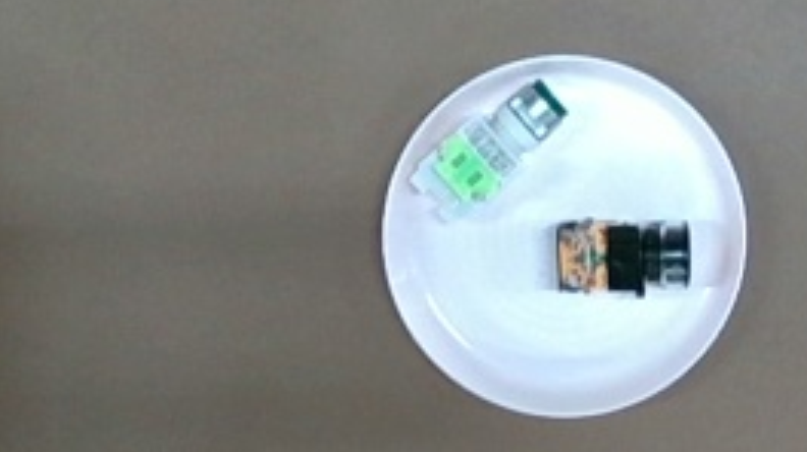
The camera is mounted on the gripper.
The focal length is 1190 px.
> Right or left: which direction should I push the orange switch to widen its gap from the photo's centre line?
Right
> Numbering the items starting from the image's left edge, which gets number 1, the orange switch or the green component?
The green component
